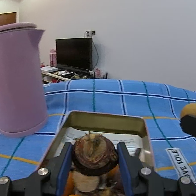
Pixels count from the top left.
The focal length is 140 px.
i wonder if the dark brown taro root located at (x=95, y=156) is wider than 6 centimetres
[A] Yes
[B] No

[B] No

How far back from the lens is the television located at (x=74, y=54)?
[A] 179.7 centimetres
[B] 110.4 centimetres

[A] 179.7 centimetres

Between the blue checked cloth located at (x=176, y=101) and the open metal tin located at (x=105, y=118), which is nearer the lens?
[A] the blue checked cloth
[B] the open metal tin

[B] the open metal tin

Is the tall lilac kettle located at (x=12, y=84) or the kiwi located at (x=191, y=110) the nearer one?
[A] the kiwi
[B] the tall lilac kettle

[A] the kiwi

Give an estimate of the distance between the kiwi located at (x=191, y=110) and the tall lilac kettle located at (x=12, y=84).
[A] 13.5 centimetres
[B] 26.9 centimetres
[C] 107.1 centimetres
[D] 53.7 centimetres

[B] 26.9 centimetres

